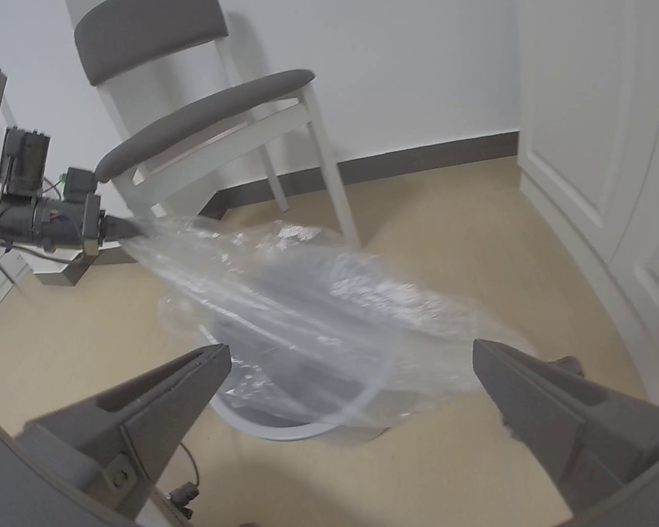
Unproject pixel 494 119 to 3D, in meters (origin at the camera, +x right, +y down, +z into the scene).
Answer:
(0.542, -0.455, 0.683)

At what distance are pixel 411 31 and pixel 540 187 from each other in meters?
0.554

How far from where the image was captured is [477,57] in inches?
21.86

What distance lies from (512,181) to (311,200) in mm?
675

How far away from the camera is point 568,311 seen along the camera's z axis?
0.385 meters

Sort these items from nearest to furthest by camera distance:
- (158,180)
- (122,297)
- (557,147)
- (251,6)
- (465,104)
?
1. (158,180)
2. (557,147)
3. (251,6)
4. (465,104)
5. (122,297)

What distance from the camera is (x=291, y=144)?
84.3cm

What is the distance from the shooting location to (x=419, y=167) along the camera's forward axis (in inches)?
33.32

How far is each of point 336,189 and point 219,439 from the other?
0.539 meters

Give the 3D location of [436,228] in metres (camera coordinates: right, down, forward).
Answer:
(0.277, -0.086, 0.650)

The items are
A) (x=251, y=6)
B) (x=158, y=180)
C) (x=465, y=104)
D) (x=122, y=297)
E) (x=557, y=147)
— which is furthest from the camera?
(x=122, y=297)

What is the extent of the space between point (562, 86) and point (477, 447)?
24.58 inches

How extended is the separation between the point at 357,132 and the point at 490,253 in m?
0.552

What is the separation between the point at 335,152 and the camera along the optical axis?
2.782ft

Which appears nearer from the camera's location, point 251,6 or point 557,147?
point 557,147

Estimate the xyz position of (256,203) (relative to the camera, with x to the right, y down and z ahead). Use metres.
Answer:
(-0.292, -0.232, 1.020)

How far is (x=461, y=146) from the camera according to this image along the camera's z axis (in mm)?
771

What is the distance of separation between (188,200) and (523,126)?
1.048 meters

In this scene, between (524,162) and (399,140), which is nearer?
(524,162)

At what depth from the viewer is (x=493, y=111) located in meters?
0.664

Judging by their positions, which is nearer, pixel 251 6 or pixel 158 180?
pixel 158 180

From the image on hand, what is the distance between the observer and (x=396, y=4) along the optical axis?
49.0 centimetres

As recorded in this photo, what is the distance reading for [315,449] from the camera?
0.389m
